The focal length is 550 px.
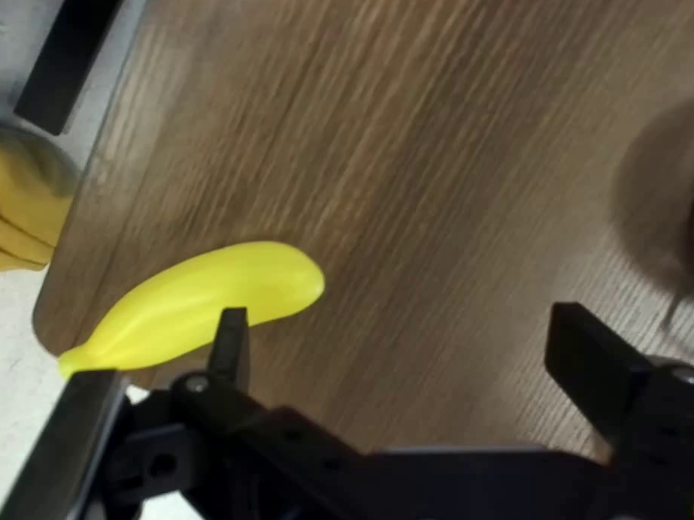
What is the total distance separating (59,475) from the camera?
84mm

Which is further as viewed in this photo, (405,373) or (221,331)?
(405,373)

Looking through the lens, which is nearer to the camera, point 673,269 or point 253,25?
point 253,25

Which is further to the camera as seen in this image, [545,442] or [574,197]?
[545,442]

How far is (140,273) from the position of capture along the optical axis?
21.4 centimetres

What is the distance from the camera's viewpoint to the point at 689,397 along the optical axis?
0.11 m

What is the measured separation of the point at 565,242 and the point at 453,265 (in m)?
0.05

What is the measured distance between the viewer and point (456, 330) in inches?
9.37

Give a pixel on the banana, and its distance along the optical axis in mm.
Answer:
(195, 302), 190 mm

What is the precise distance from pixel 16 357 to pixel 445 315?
1.01 m

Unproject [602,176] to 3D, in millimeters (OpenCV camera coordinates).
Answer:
(101, -33, 227)

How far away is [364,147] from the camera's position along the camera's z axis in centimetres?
21.2

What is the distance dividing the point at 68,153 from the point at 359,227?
2.797 ft

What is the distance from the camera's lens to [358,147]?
21.2cm

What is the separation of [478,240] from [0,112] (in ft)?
2.97

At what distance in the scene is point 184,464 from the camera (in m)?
0.11

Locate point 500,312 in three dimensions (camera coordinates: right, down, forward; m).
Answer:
(0.064, 0.022, 0.238)

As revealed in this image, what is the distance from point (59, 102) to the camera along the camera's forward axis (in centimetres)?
86.1
